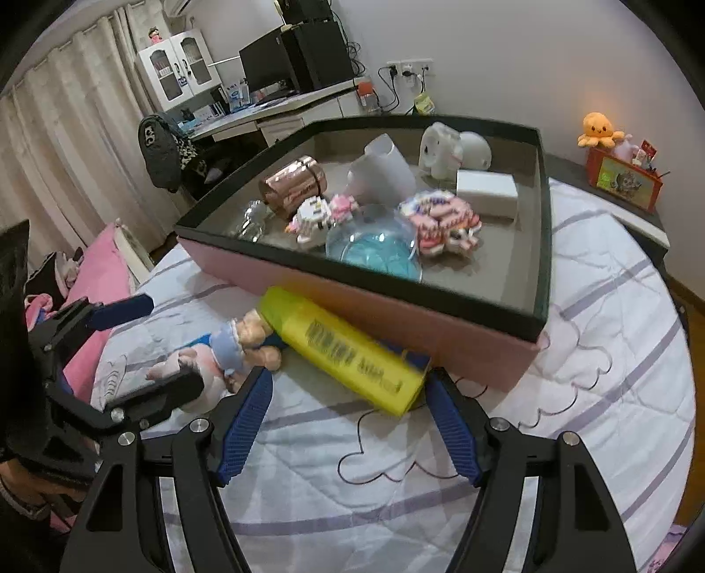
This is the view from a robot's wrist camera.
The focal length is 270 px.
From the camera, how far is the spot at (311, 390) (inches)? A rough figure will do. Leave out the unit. 6
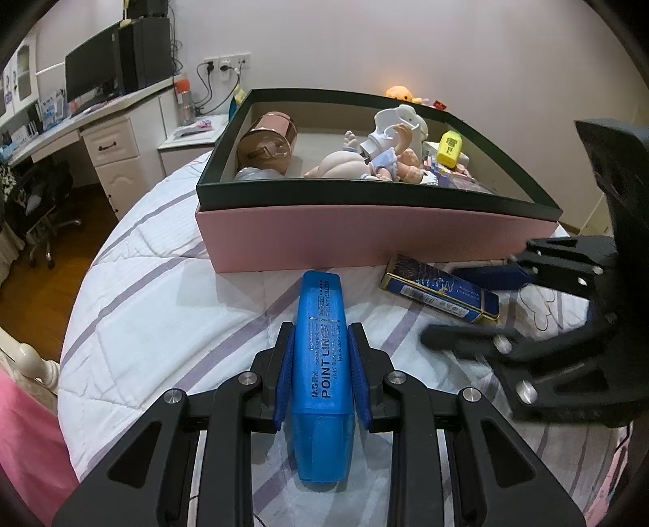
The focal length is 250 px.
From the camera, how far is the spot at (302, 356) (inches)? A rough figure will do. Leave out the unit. 4
